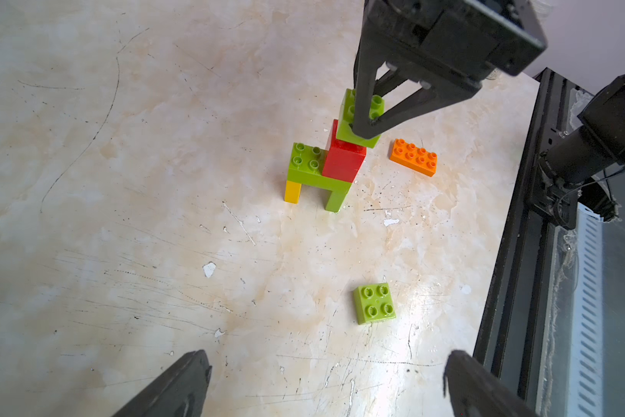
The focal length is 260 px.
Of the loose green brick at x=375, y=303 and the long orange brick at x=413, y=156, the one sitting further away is the long orange brick.
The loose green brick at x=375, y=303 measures 3.6 cm across.
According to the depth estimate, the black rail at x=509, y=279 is 30.8 cm from the camera.
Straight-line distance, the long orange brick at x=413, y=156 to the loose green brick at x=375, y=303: 19.9 cm.
